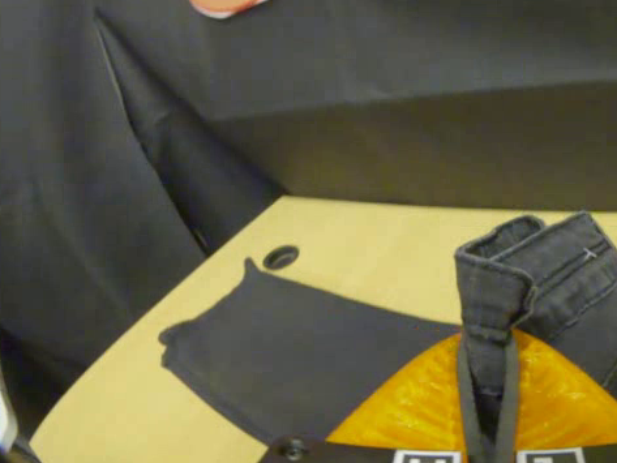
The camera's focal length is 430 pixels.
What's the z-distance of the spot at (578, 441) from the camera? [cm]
7.0
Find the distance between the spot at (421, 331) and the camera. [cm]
33.9
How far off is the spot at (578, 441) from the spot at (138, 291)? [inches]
34.8
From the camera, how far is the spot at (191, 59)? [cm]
61.4
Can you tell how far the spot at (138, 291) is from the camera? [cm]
84.0
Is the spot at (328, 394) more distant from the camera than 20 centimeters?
Yes.
